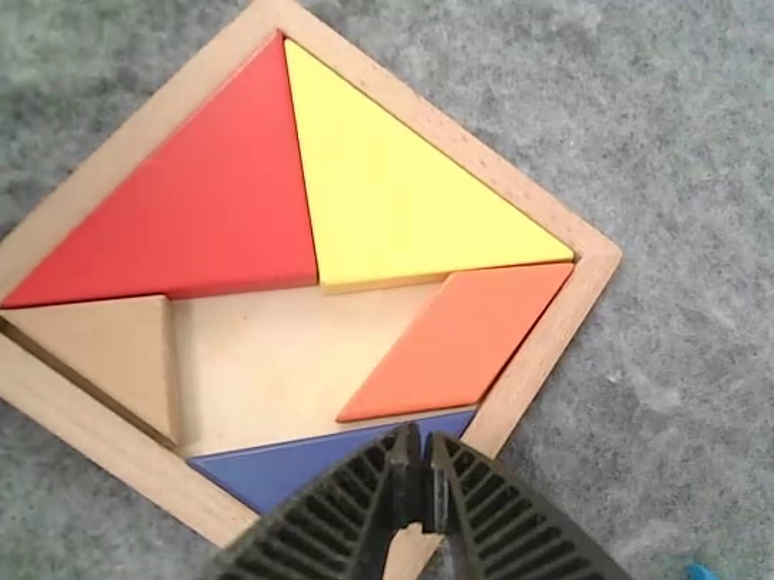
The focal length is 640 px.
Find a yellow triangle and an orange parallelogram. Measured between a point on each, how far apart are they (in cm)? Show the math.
Yellow triangle: pixel (389, 188), depth ~ 17.0 cm
Orange parallelogram: pixel (452, 342), depth ~ 16.5 cm
Difference across the image ~ 4.4 cm
Depth difference = 17.0 - 16.5 = 0.5 cm
Total distance = sqrt(difference across the image**2 + depth difference**2) = sqrt(4.4**2 + 0.5**2) = 4.4 cm
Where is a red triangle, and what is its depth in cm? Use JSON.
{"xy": [188, 201], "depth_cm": 15.7}
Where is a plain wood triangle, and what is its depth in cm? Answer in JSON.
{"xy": [108, 351], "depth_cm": 14.6}
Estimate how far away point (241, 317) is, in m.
0.161
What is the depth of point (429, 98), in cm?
18.9
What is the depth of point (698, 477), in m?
0.184
